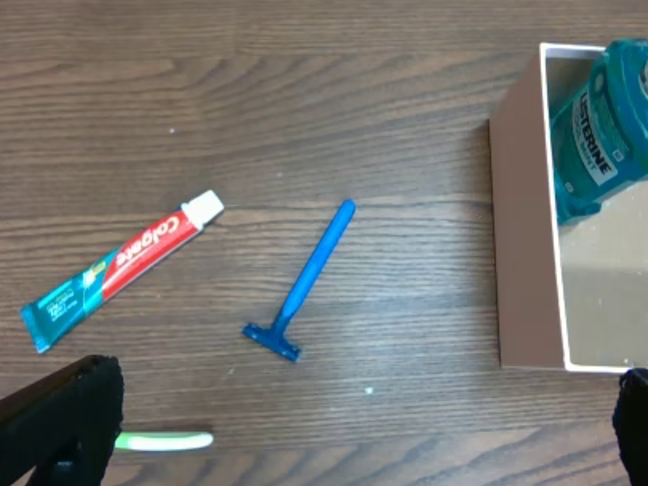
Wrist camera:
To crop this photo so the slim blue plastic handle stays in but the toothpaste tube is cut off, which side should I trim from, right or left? Left
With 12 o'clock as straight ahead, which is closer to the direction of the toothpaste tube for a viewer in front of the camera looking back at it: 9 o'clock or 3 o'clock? 3 o'clock
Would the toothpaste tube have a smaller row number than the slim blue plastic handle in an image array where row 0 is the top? No
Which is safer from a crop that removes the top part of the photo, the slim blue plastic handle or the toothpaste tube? The toothpaste tube
